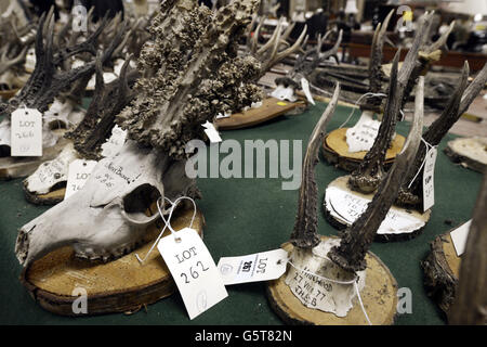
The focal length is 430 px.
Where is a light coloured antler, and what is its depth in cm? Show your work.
Position in the image: (308, 184)
Endpoints: (300, 247), (337, 85)
Size in pixels = √((337 − 300)² + (247 − 85)²) = 166 px
Actual size ≈ 16.8 cm
Depth = focal length × actual size / size in pixels = 430 × 16.8 / 166 = 43.5 cm
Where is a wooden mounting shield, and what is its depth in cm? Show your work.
Position in the image: (105, 277)
Endpoints: (31, 294), (200, 233)
Size in pixels = √((200 − 31)² + (294 − 233)²) = 180 px
Actual size ≈ 17.9 cm
Depth = focal length × actual size / size in pixels = 430 × 17.9 / 180 = 42.8 cm
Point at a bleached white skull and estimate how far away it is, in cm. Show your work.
Position in the image: (106, 208)
Endpoints: (20, 260), (182, 161)
Size in pixels = √((182 − 20)² + (260 − 161)²) = 190 px
Actual size ≈ 19.5 cm
Depth = focal length × actual size / size in pixels = 430 × 19.5 / 190 = 44.1 cm
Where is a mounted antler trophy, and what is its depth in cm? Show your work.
Position in the image: (344, 258)
Endpoints: (318, 323), (420, 80)
Size in pixels = √((420 − 318)² + (323 − 80)²) = 264 px
Actual size ≈ 25.6 cm
Depth = focal length × actual size / size in pixels = 430 × 25.6 / 264 = 41.7 cm
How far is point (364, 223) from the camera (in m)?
0.393
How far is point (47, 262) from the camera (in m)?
0.445
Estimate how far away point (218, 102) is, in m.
0.440
